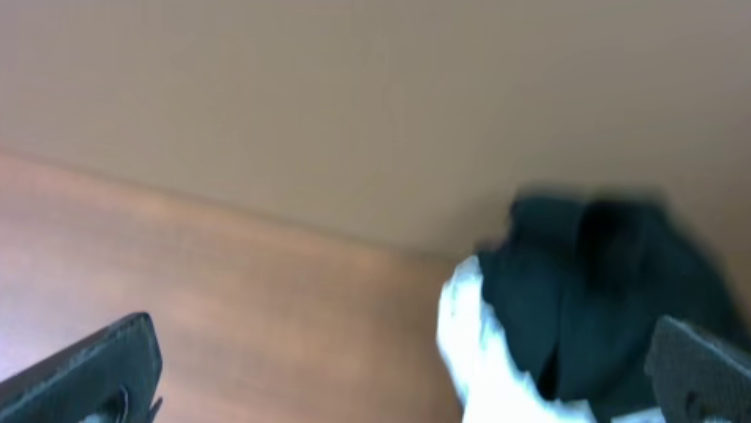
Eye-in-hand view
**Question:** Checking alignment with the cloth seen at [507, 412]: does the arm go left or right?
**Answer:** right

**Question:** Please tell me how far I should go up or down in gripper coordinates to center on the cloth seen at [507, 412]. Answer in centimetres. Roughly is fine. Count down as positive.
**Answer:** 28

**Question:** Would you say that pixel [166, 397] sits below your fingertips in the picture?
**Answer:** yes

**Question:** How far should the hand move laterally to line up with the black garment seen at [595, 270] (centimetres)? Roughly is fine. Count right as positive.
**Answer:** 15

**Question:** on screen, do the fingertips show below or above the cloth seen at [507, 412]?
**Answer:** above

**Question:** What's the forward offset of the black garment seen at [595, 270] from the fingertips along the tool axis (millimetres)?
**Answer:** 275

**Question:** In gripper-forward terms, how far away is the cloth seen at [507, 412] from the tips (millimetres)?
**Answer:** 208

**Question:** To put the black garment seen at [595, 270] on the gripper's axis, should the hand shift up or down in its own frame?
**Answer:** down

